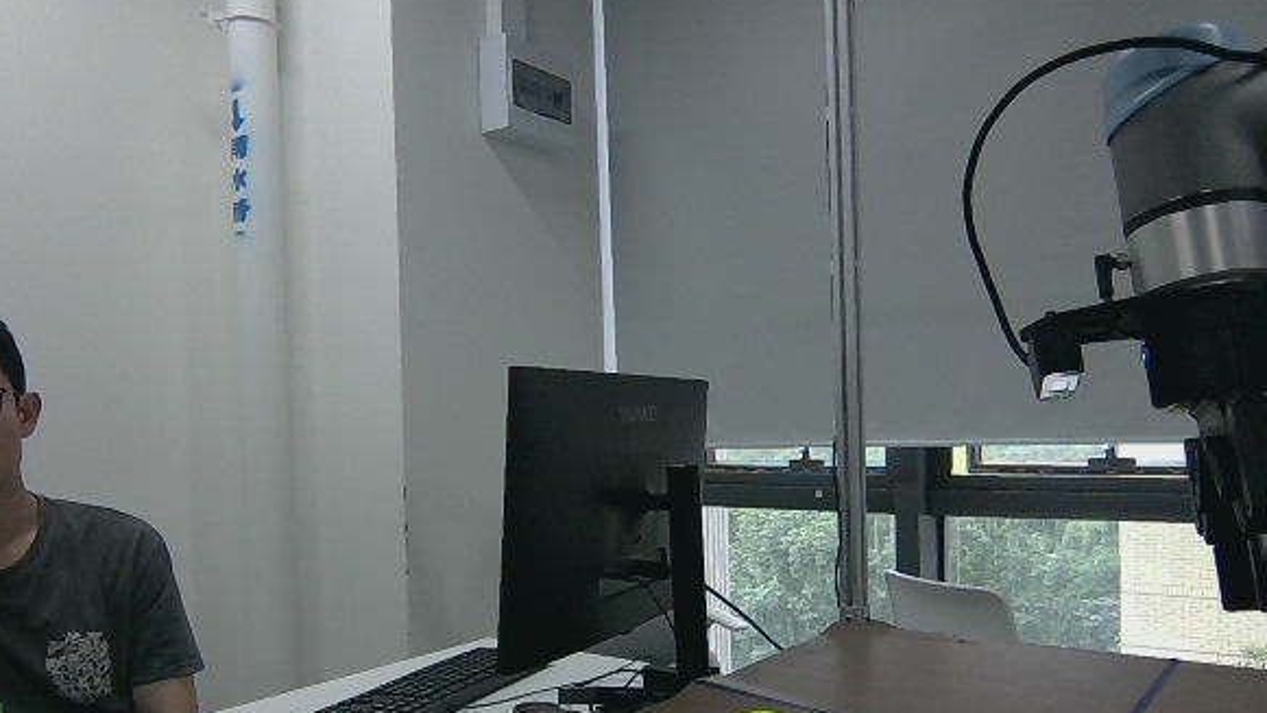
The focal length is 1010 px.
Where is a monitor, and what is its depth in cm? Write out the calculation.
Position in the image: (607, 448)
Endpoints: (603, 643), (614, 373)
Size in the image = √((614 − 603)² + (643 − 373)²) = 270 px
Real size ≈ 32.1 cm
Distance from the camera = focal length × real size ÷ size in the image = 1010 × 32.1 ÷ 270 = 120.1 cm
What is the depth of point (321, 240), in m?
2.51
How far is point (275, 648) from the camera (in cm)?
255.4
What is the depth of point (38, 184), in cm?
228.3
